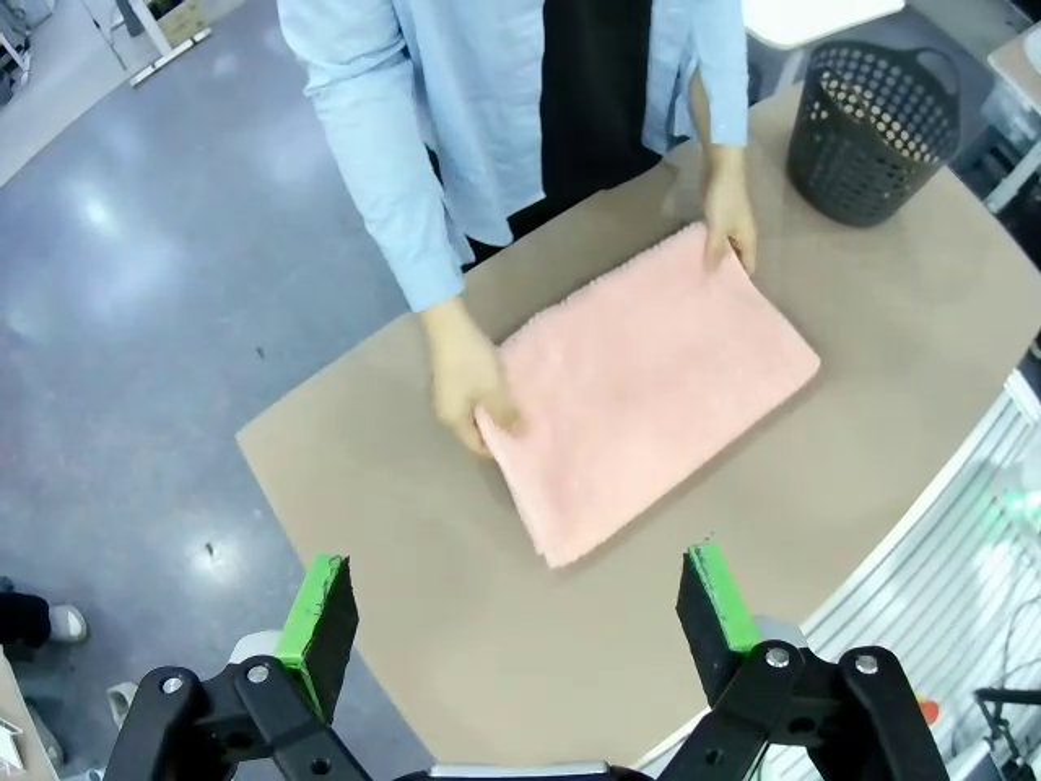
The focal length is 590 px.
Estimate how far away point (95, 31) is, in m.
1.948
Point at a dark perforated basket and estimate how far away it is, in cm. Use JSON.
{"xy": [884, 163], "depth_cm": 59.8}
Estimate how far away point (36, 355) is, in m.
1.742
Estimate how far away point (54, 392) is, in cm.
168.4
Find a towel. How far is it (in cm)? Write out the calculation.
Pixel: (659, 362)
Opposite edges: (560, 303), (692, 472)
Size in the image = √((692 - 560)² + (472 - 303)²) = 214 px
True size ≈ 25.0 cm
Distance = focal length × true size / size in the image = 590 × 25.0 / 214 = 68.9 cm
